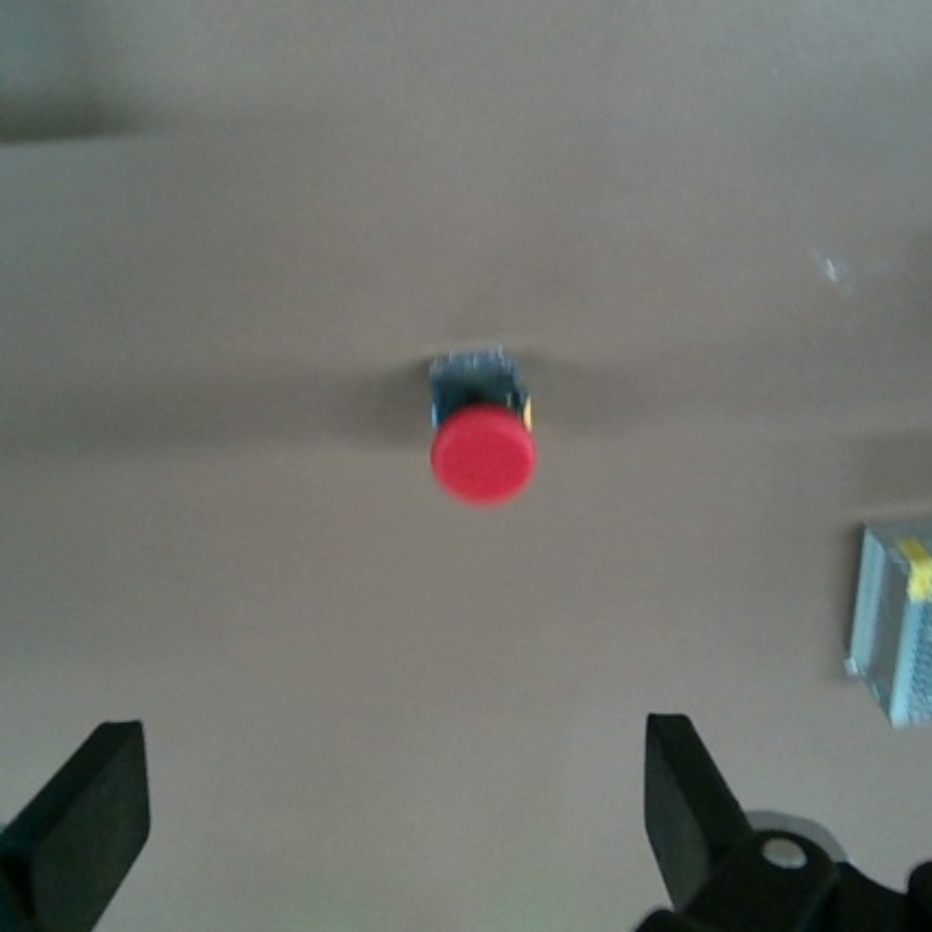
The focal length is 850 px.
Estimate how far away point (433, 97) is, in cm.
32.4
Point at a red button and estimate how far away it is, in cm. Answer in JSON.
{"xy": [483, 446], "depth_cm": 30.9}
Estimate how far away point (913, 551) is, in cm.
39.6
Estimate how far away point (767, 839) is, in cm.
10.9
